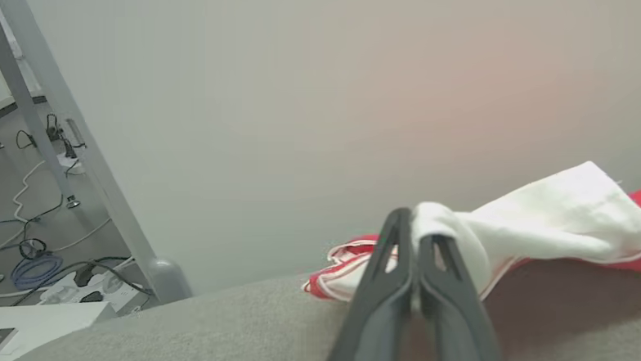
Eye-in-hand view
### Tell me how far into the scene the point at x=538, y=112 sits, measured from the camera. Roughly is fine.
48 centimetres.

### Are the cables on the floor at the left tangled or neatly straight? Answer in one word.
Tangled

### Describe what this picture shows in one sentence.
A dark two-fingered gripper holds a white and red cloth above a grey surface, with a pale panel behind it and a tangle of cables on the floor to the left.

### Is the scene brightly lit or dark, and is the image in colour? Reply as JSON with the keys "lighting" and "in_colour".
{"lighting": "bright", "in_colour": true}

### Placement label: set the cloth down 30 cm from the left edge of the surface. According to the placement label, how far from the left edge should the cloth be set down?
The cloth should be set down 30 cm from the left edge.

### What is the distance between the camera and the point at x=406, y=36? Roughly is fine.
44 centimetres.

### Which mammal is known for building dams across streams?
The beaver is known for building dams across streams.

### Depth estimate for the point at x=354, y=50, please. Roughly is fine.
45 centimetres.

